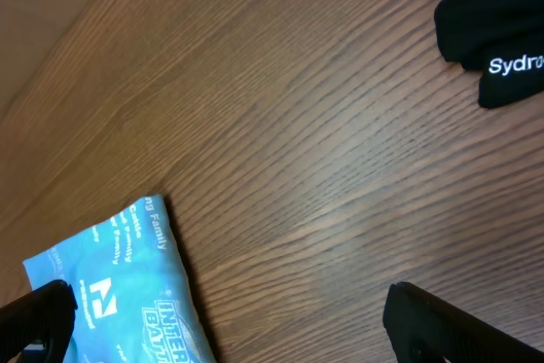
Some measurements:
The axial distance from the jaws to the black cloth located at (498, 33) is 15 centimetres.
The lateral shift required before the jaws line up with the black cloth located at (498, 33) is 17 centimetres right.
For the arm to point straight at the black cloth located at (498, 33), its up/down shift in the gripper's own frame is 7 centimetres up.
